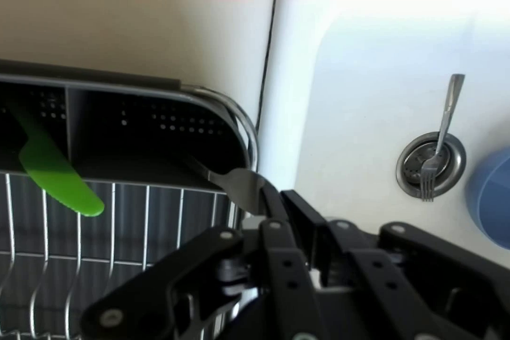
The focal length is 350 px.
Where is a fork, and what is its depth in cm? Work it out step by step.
Pixel: (428, 173)
Endpoints: (422, 201), (455, 74)
Apparent size = √((455 − 422)² + (201 − 74)²) = 131 px
Real size ≈ 19.9 cm
Distance from the camera = focal length × real size ÷ apparent size = 350 × 19.9 ÷ 131 = 53.2 cm
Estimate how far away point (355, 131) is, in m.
0.53
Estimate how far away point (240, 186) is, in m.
0.19
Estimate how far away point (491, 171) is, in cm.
50.2
